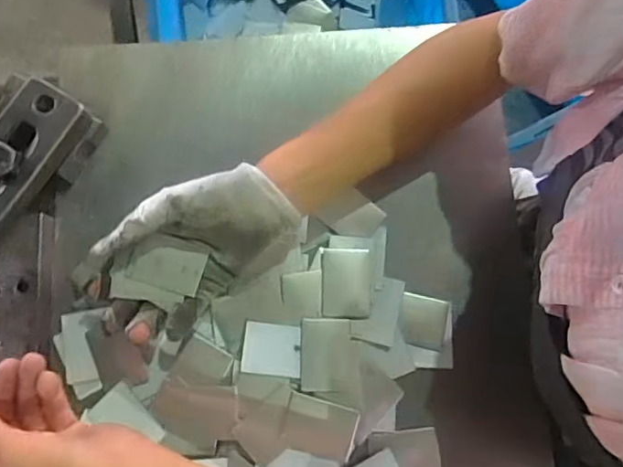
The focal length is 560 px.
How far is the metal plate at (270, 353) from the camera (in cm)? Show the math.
Edge pixels: (241, 349), (300, 349)
Physical size ≈ 4.0 cm
Size in the image = 300 − 241 = 59 px
Depth = focal length × physical size ÷ size in the image = 560 × 4.0 ÷ 59 = 38.0 cm
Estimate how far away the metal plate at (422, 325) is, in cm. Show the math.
Edge pixels: (424, 296), (425, 348)
Physical size ≈ 3.8 cm
Size in the image = √((425 − 424)² + (348 − 296)²) = 52 px
Depth = focal length × physical size ÷ size in the image = 560 × 3.8 ÷ 52 = 40.9 cm
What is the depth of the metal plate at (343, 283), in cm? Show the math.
Edge pixels: (346, 248), (346, 318)
Physical size ≈ 5.0 cm
Size in the image = 318 − 248 = 70 px
Depth = focal length × physical size ÷ size in the image = 560 × 5.0 ÷ 70 = 40.0 cm
